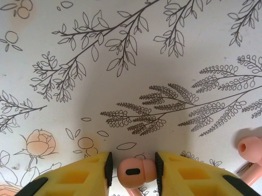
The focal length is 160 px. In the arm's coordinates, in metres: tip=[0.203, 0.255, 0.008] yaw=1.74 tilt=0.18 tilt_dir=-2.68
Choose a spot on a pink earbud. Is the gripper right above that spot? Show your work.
Pink earbud: at (137, 172)
Where the gripper would land: (134, 158)
Gap right in the image ≈ 0.002 m
Gap up in the image ≈ -0.002 m
Image right, in the arm's axes = (cos(yaw), sin(yaw)) = (cos(1.74), sin(1.74)) = (-0.168, 0.986)
Image up, in the arm's axes = (-sin(yaw), cos(yaw)) = (-0.986, -0.168)
Move = gap right × image right + gap up × image up = 0.002 × (-0.168, 0.986) + (-0.002) × (-0.986, -0.168) = (0.002, 0.002) m
Goal = tip + move = (0.203, 0.255) + (0.002, 0.002) = (0.205, 0.257) m
Distance to move = √(0.002² + 0.002²) = 0.003 m
Lined up (within 0.02 m)? 0.003 < 0.02, so yes
